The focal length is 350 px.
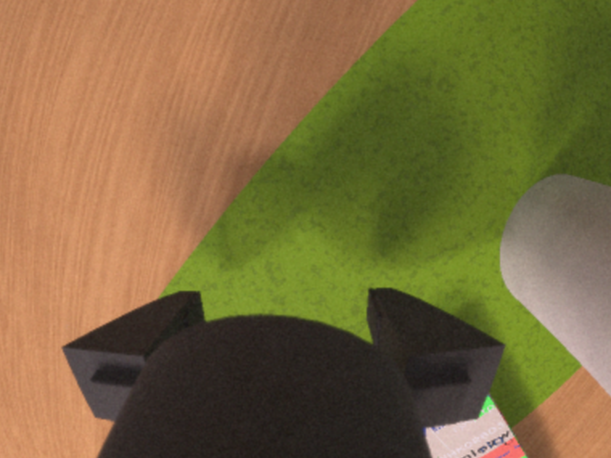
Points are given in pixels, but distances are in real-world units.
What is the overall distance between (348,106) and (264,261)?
79 mm

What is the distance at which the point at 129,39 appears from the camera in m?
0.138

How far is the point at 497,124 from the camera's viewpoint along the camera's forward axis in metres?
0.144

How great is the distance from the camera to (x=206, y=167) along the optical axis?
0.509 feet

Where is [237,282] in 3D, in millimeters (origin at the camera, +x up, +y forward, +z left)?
(-26, 168, 33)

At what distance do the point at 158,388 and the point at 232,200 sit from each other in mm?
113

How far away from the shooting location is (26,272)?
0.568 ft

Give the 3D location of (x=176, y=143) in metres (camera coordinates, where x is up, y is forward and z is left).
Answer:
(0.039, 0.152, 0.059)

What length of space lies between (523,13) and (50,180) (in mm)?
258

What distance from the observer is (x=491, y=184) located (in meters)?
0.152

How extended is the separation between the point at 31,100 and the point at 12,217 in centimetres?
7.2

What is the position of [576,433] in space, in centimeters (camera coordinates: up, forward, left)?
(-17.5, 20.8, -23.9)

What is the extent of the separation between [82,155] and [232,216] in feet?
0.284

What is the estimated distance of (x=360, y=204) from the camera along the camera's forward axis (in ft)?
0.512

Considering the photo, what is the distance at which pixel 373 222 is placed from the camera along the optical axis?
158 mm

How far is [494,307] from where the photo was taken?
17.0 centimetres

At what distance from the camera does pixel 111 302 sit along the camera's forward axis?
0.176 metres
